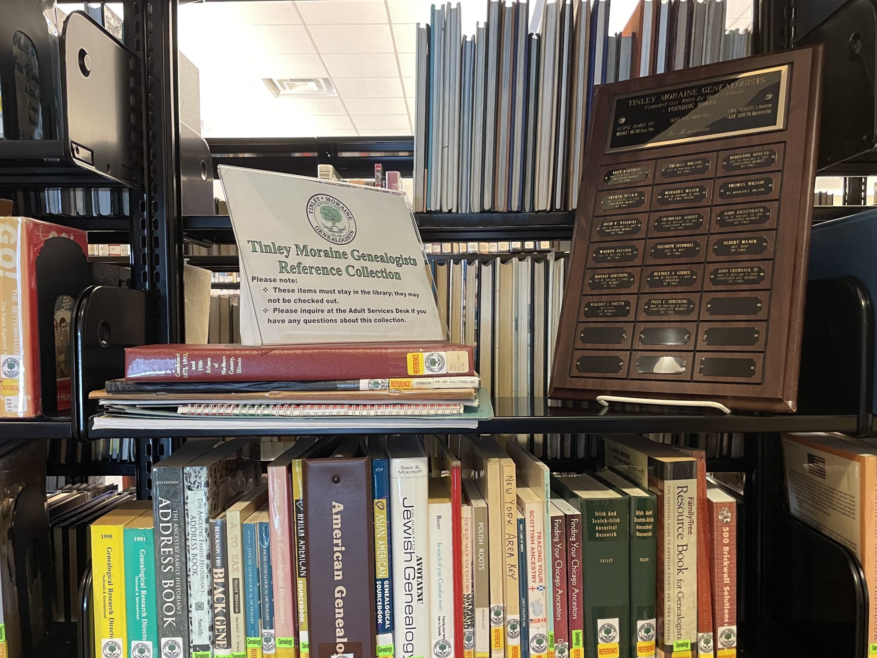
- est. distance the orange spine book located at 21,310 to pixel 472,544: 531 mm
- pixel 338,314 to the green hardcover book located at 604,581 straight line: 406 mm
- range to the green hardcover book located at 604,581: 755 mm
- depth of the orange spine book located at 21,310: 747 mm
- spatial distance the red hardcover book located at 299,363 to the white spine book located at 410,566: 243 mm
